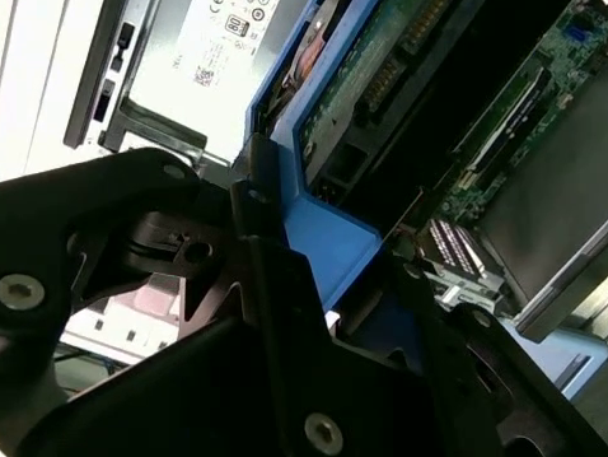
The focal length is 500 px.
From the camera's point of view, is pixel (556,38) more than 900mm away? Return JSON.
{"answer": false}
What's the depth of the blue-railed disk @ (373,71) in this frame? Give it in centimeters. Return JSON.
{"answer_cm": 12.4}
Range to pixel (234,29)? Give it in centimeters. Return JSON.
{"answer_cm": 27.3}
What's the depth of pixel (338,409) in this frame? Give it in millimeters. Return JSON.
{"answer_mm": 71}
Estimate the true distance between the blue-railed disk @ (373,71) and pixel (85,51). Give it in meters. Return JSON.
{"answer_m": 0.202}
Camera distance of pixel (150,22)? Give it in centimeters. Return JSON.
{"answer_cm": 26.8}
